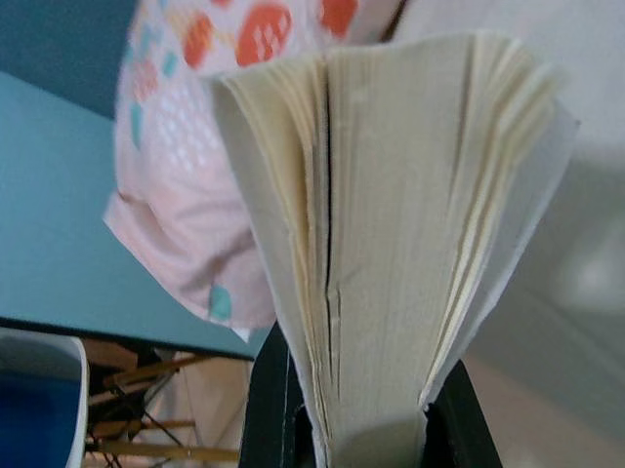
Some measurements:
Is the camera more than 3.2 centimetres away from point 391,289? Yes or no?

Yes

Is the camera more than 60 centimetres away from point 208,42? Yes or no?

No

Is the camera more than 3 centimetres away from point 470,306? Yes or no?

Yes

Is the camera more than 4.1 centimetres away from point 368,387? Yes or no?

Yes

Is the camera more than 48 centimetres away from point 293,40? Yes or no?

No

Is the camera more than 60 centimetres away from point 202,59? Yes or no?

No

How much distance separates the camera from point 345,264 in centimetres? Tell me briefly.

The picture puts point 345,264 at a depth of 6.1 centimetres.

